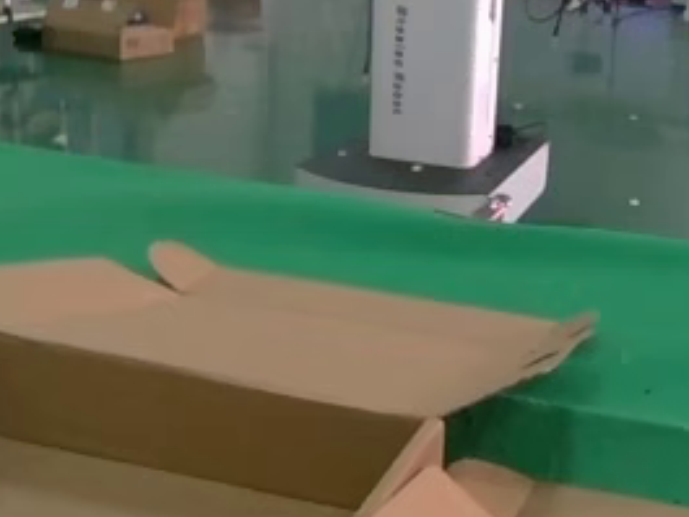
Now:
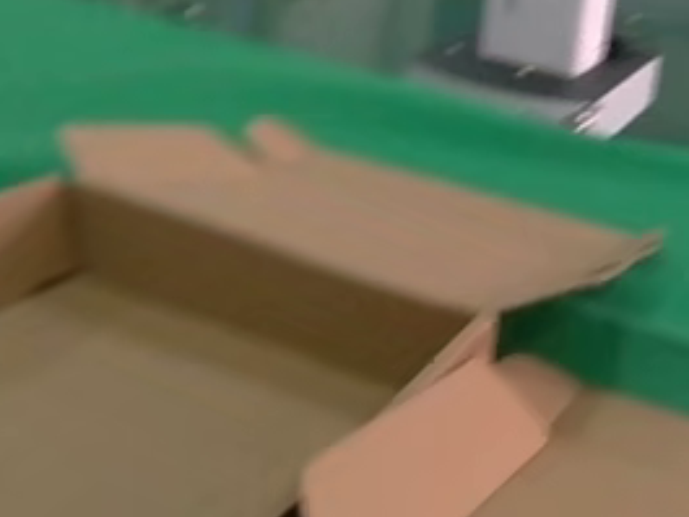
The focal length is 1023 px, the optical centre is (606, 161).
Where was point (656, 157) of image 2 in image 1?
[568, 240]
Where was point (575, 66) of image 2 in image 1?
[468, 158]
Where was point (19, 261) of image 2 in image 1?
out of view
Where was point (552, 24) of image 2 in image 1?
[442, 118]
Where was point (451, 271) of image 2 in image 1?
[386, 379]
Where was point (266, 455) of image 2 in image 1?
out of view
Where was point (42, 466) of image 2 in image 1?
out of view
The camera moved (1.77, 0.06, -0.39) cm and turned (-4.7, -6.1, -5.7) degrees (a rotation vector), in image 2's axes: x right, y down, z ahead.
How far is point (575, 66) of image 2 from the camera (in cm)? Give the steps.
Match in image 1: (468, 158)
Lens distortion: small
With the camera's turn undone = (468, 158) rotated by (4.7, 6.1, 5.7) degrees = (582, 66)
Disparity in x = 582 - 575 = 7 px, too small to triangulate
Depth ≈ 266.6 cm
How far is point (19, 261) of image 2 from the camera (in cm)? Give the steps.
Match in image 1: out of view, so can't triangulate
Depth ≈ 48.8 cm
